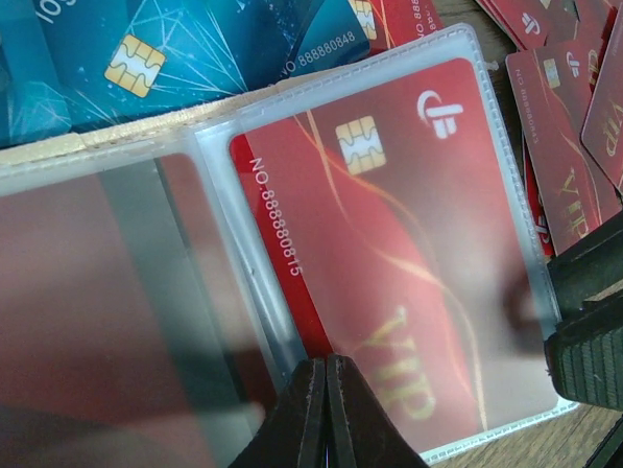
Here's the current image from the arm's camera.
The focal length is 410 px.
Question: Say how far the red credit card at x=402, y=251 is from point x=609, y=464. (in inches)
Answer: about 7.6 in

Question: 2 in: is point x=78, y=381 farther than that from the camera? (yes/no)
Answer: yes

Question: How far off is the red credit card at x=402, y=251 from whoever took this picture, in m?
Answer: about 0.093 m

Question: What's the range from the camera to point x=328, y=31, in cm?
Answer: about 10.7 cm

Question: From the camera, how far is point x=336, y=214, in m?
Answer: about 0.090 m

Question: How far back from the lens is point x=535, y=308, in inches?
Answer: about 3.8 in

